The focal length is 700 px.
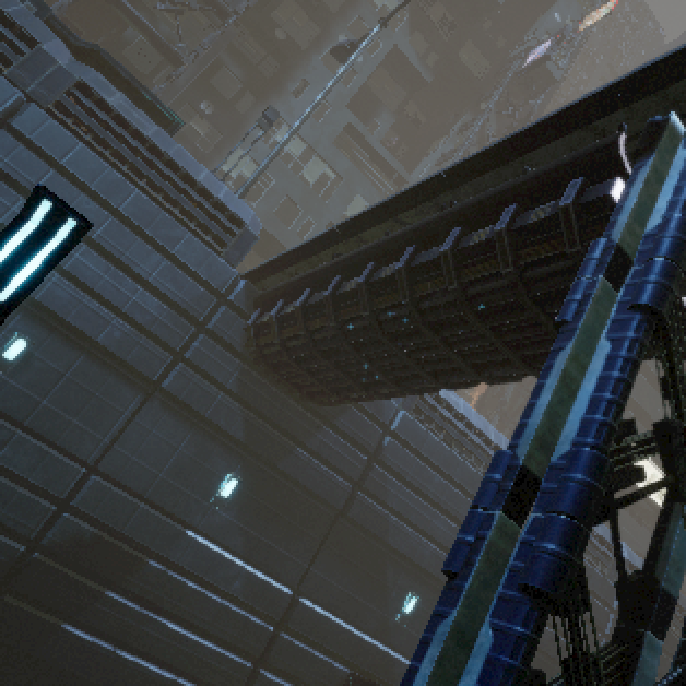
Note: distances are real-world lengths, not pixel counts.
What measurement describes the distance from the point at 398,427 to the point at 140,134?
409 inches

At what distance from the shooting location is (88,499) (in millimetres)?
16755

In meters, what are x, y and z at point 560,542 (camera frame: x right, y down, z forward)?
(1.80, 1.64, 5.46)

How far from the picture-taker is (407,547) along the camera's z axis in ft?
67.5

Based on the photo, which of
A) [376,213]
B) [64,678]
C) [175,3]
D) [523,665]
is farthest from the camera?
[175,3]

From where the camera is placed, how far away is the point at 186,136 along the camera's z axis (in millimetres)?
34568

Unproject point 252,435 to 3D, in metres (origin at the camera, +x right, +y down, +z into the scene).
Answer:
(-2.13, 2.41, 18.76)

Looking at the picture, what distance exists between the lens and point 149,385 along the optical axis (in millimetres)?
17945

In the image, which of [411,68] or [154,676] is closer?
[154,676]

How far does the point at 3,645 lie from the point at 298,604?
6.44 meters

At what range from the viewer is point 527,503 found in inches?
254

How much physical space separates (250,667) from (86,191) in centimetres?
1209

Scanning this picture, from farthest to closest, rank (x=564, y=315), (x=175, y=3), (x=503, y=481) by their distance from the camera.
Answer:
(x=175, y=3) → (x=564, y=315) → (x=503, y=481)

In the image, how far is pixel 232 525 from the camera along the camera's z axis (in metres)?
18.4

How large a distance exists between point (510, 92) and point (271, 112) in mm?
27502

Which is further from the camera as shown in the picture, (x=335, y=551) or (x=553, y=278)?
(x=335, y=551)

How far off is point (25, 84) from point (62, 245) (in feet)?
48.7

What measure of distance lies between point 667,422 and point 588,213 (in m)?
3.69

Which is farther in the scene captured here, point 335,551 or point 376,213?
point 335,551

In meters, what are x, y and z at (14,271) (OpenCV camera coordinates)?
(-1.97, -0.44, 4.86)

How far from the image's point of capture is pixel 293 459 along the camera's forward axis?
19.2 meters

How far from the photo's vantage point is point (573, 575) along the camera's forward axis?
5.41 metres

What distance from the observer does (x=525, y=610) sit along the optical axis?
5.33m
